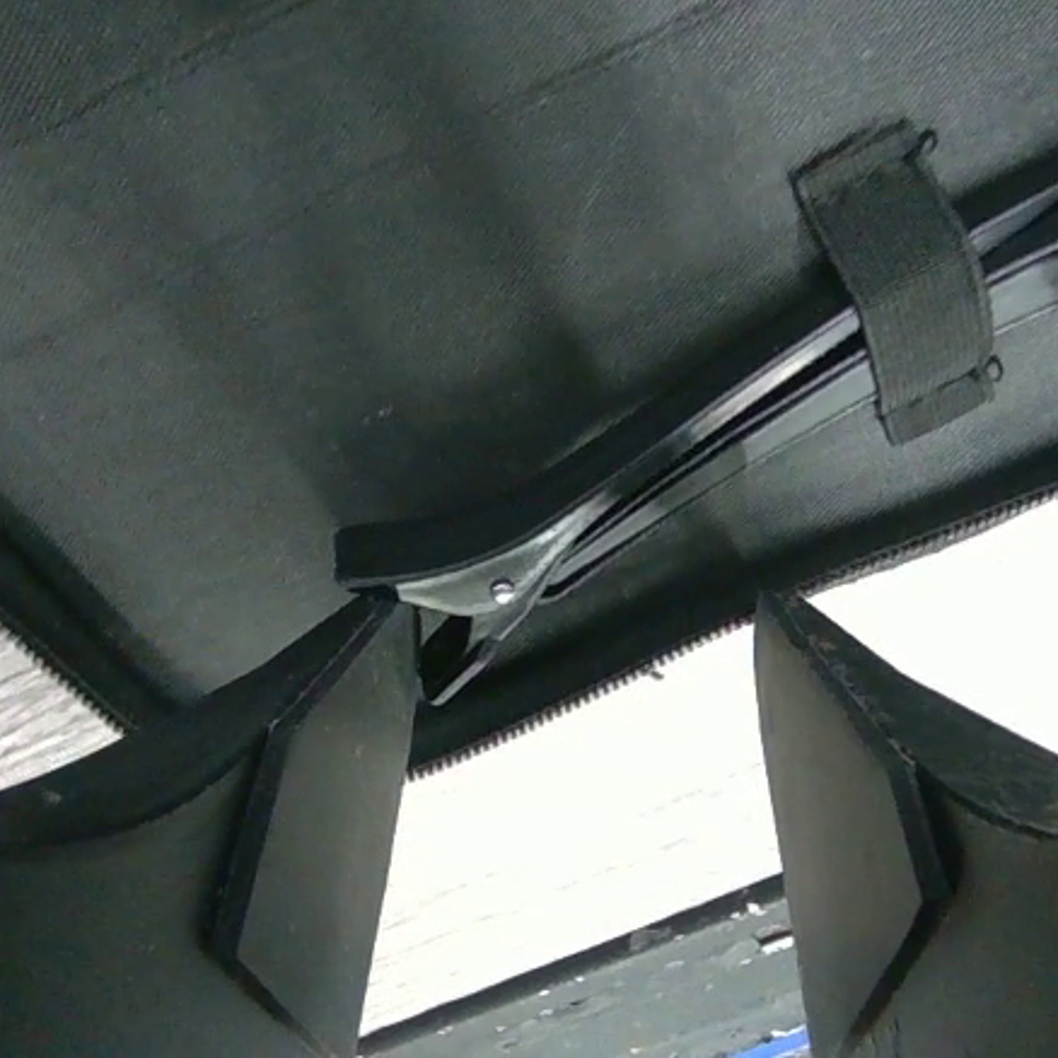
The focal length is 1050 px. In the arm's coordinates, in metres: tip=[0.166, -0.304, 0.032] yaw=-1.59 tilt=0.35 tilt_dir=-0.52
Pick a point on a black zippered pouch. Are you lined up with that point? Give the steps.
Black zippered pouch: at (192, 218)
Spot straight below the gripper: (573, 587)
Error right in the picture ≈ -0.045 m
Error up in the picture ≈ 0.054 m
Picture right, in the arm's axes = (cos(yaw), sin(yaw)) = (cos(-1.59), sin(-1.59)) = (-0.019, -1.000)
Picture up, in the arm's axes = (-sin(yaw), cos(yaw)) = (1.000, -0.019)
Move = error right × picture right + error up × picture up = -0.045 × (-0.019, -1.000) + 0.054 × (1.000, -0.019) = (0.055, 0.044) m
Goal = tip + move = (0.166, -0.304) + (0.055, 0.044) = (0.221, -0.260) m
Length of the move = √(0.055² + 0.044²) = 0.070 m
Lined up (within 0.02 m)? 0.070 ≥ 0.02, so no
